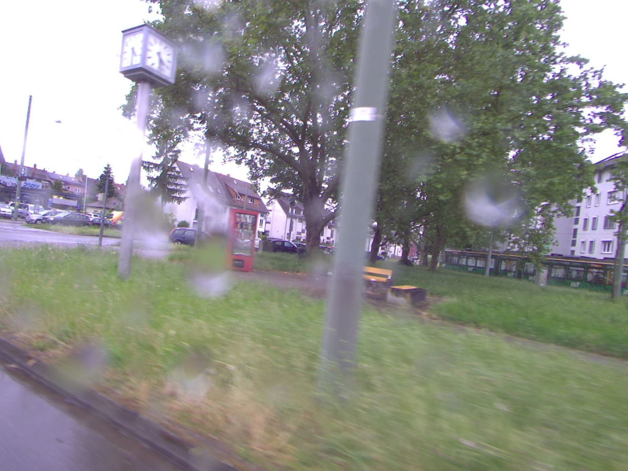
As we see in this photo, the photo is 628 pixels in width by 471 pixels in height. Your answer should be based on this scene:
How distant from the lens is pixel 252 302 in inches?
246

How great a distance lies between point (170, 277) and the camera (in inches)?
302

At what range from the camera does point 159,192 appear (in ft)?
173

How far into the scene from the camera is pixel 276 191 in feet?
82.2

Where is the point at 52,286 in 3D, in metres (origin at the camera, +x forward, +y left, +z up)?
(5.90, 4.14, -0.77)

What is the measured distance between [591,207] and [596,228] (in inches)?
111

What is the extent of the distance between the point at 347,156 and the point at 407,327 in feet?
10.5

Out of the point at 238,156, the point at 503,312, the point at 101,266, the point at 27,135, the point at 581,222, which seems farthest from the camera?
the point at 581,222

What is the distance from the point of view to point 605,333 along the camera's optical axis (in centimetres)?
886

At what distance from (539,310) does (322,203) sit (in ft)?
41.9

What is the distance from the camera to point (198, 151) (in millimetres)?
18866

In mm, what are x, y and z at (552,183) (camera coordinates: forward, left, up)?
(13424, -7947, 1648)

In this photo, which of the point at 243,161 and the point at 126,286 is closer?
the point at 126,286

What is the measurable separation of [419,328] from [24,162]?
4363 centimetres

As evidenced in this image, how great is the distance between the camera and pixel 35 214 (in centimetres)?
3856

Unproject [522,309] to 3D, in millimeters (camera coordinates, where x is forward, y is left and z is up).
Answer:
(12036, -6294, -2153)

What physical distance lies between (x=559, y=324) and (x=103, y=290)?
9.87m

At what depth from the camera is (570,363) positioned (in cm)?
476

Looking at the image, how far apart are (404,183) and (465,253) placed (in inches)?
1530

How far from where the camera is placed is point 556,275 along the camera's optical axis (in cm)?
3792

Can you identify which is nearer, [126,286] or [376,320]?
[376,320]

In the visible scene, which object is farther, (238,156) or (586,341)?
(238,156)

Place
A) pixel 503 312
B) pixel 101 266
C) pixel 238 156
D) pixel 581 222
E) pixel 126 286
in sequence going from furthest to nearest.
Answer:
pixel 581 222
pixel 238 156
pixel 503 312
pixel 101 266
pixel 126 286
